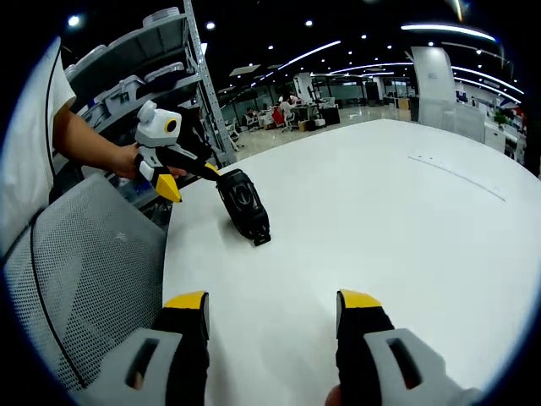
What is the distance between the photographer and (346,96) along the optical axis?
16.143 ft

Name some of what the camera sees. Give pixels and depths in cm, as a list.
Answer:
- tape measure (243, 204): 23.4 cm

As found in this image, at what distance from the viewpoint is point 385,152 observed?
1.297 feet

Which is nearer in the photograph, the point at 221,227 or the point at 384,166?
the point at 221,227

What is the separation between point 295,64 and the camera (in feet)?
15.261

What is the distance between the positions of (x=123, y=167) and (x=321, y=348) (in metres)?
0.390

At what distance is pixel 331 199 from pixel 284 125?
514.5 cm

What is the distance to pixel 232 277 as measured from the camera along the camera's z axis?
19.7 centimetres

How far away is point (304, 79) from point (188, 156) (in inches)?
238.14

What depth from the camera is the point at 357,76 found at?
454.2 centimetres

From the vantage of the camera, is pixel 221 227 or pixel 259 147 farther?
pixel 259 147

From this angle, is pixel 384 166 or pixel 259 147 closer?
pixel 384 166

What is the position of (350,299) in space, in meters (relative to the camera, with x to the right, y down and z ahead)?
(0.045, 0.053, 0.088)

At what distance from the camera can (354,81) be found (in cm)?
464.3

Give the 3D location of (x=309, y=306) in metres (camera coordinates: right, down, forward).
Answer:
(0.033, 0.091, 0.146)

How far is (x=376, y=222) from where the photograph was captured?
0.210 m

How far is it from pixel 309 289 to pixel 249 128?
6.183 m

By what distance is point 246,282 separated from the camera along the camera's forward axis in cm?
18.8
